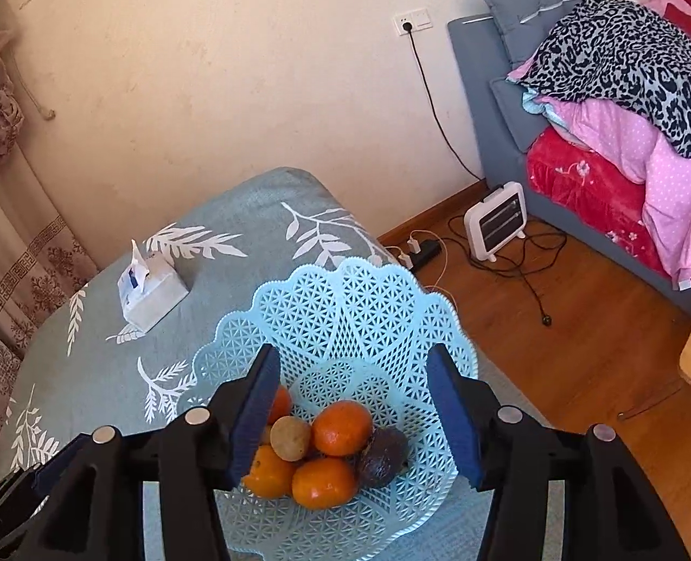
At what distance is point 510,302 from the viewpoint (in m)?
1.08

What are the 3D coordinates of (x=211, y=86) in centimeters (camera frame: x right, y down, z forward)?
(-45.7, -64.7, 92.2)

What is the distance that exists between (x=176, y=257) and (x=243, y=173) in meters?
0.71

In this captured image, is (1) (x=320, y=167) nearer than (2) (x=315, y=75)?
No

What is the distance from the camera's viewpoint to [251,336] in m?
0.27

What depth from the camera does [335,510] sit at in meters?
0.17

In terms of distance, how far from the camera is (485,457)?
2.61 inches

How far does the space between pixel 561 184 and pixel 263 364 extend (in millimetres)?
1297

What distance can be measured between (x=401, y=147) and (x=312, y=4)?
27.26 inches

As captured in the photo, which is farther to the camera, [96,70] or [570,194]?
[570,194]

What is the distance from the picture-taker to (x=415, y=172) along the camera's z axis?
1379mm

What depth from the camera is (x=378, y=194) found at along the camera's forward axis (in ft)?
4.49

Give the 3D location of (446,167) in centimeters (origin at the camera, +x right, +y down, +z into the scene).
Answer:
(46.5, -51.6, 142.4)

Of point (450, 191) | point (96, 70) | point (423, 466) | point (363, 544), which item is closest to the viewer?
point (363, 544)

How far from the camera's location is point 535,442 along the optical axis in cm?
6.4

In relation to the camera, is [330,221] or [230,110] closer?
[330,221]

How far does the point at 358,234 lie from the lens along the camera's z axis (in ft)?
1.22

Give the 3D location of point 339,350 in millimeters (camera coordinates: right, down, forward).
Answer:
(-5, 56, 264)

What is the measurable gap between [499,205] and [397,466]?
3.955ft

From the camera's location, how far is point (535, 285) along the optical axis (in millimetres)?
1084

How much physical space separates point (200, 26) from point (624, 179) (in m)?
1.49

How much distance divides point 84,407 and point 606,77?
145.9 cm

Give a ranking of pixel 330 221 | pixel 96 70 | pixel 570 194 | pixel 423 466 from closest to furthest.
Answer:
pixel 423 466, pixel 330 221, pixel 96 70, pixel 570 194
